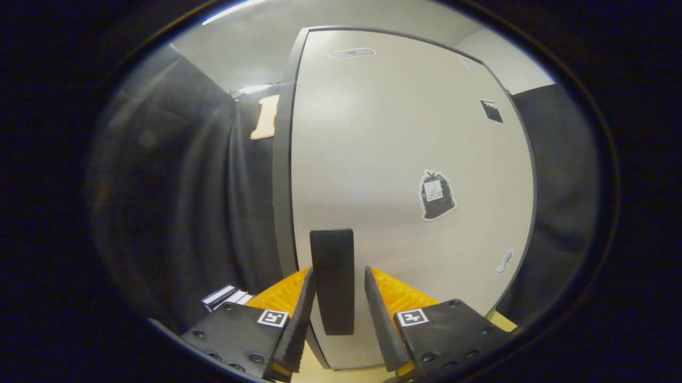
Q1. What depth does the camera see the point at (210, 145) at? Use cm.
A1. About 57.3 cm.

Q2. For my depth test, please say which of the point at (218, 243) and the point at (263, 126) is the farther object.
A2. The point at (263, 126).

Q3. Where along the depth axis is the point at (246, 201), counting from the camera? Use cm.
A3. About 65.2 cm.

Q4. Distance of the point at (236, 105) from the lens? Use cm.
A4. About 71.0 cm.

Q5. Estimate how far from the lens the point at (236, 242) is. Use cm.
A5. About 64.0 cm.

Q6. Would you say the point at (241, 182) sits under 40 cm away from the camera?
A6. No.

